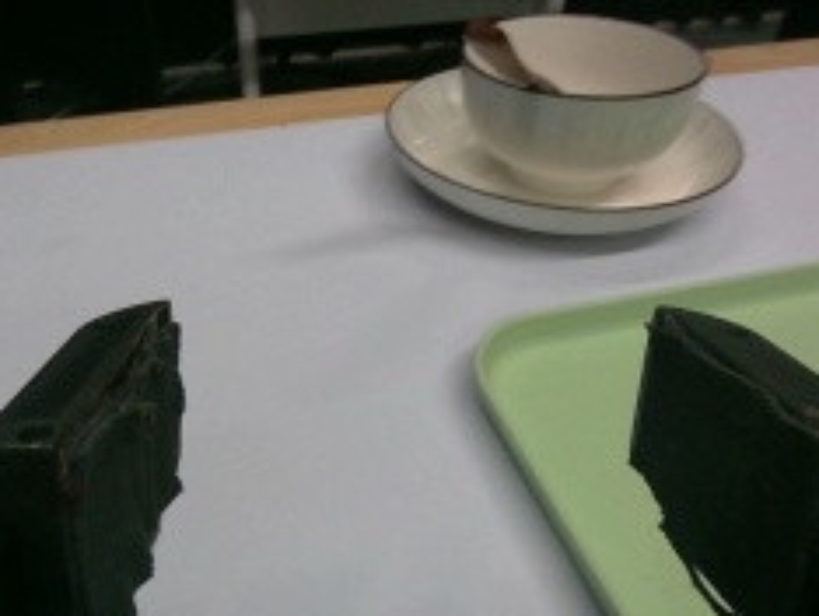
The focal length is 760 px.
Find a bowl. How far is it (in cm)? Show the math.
Position in the image: (572, 131)
Endpoints: (463, 105), (694, 105)
Span in the image = 694 - 463 = 231 px
True span ≈ 10.3 cm
Depth = focal length × true span / span in the image = 760 × 10.3 / 231 = 33.9 cm
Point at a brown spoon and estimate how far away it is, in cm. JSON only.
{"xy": [484, 36], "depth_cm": 39.5}
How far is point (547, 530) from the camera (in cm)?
23.7
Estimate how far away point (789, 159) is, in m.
0.434
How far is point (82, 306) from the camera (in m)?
0.325
